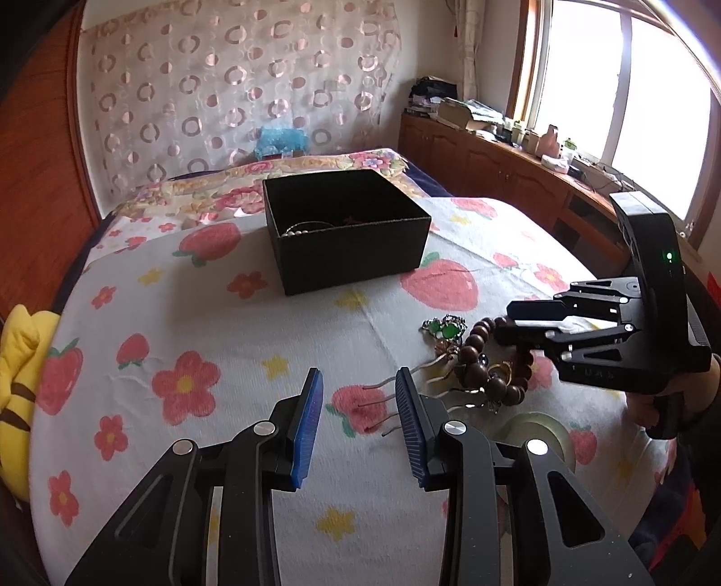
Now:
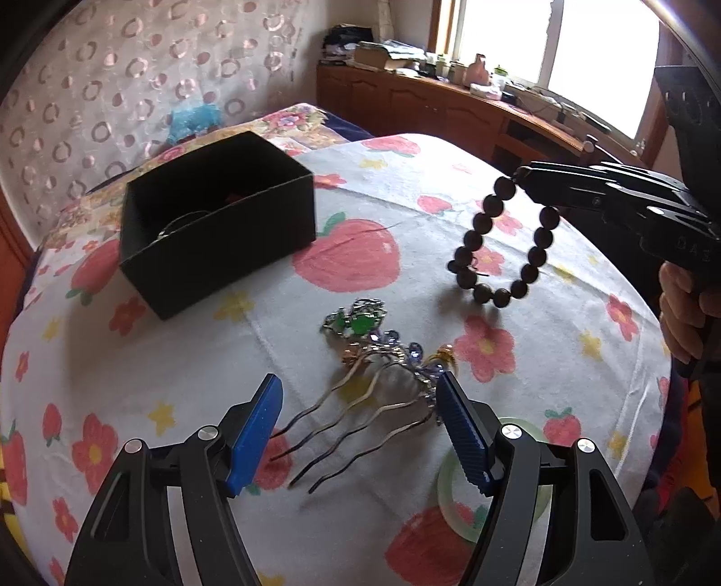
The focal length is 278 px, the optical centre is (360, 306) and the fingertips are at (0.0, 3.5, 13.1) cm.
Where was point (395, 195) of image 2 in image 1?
[477, 248]
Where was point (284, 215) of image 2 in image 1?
[405, 243]
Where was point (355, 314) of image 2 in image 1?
[446, 324]
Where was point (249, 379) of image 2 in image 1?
[360, 353]
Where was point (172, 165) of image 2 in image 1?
[302, 178]
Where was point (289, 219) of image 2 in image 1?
[406, 248]
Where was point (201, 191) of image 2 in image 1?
[324, 207]
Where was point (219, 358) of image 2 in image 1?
[337, 333]
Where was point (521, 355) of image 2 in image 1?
[557, 378]
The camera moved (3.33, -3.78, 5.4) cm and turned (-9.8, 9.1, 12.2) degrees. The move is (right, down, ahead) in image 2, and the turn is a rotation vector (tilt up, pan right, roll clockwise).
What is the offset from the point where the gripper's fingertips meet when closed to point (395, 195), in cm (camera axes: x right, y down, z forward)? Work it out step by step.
In image 1: (477, 248)
Lens distortion: too large to triangulate
Depth by eye ≈ 24.6 cm
Right of the camera ≈ 3.4 cm
Down from the camera ≈ -10.5 cm
Offset = (right, down, depth) − fingertips = (3.4, -10.5, 24.6) − (0.0, 3.5, 13.1) = (3.4, -14.0, 11.5) cm
Between the fingers? no
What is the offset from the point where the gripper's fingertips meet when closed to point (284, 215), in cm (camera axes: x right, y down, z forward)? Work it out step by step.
In image 1: (405, 243)
Lens distortion: too large to triangulate
Depth by eye ≈ 16.2 cm
Right of the camera ≈ -4.7 cm
Down from the camera ≈ -5.7 cm
Offset = (right, down, depth) − fingertips = (-4.7, -5.7, 16.2) − (0.0, 3.5, 13.1) = (-4.7, -9.2, 3.1) cm
Between the fingers? no
